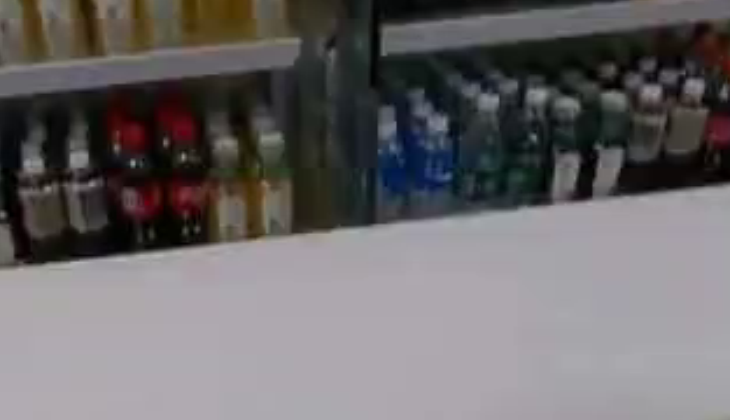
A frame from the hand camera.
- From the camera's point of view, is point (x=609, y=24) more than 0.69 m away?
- yes
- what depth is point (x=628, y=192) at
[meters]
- Estimated at 1.43 m.
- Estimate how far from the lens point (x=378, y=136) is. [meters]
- It's about 1.16 m away.
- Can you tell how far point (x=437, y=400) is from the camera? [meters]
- Maybe 0.33 m.
